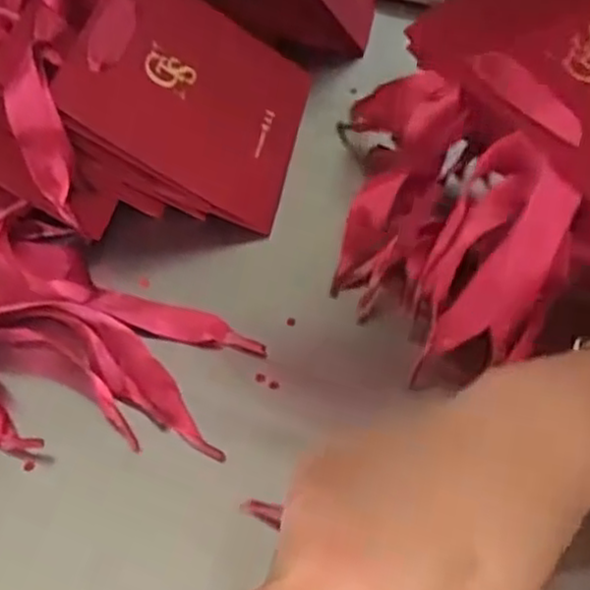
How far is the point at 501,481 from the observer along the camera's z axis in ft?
0.735

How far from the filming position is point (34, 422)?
0.491 meters

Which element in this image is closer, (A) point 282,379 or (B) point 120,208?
(B) point 120,208

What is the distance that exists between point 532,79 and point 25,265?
10.63 inches

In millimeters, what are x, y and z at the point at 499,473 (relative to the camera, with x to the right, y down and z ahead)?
(62, 54, 225)

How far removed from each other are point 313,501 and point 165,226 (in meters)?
0.238

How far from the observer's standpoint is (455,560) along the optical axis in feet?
0.690

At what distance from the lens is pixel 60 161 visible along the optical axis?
0.376 metres

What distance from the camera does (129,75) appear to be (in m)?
0.401

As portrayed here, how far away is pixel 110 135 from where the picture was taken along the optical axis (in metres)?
0.374

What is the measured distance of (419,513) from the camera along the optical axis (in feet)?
0.713

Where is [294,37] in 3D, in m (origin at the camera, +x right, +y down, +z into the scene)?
(0.000, -0.180, 0.507)

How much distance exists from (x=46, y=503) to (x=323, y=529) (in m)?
0.326

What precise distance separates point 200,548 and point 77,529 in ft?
0.282

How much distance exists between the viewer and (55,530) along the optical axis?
0.477 metres

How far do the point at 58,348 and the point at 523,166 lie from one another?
0.804 feet

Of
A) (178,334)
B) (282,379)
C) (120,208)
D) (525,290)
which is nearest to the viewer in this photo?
(525,290)

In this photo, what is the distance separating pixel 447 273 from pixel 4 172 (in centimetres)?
23.4

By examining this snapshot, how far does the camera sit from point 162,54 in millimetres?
419

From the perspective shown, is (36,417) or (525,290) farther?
(36,417)

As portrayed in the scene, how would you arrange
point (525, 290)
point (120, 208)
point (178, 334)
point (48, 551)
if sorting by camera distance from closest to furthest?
point (525, 290) < point (178, 334) < point (120, 208) < point (48, 551)

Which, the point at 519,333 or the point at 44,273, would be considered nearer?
the point at 519,333

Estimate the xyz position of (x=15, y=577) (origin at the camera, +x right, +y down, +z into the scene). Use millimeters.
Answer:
(-176, 178, 451)
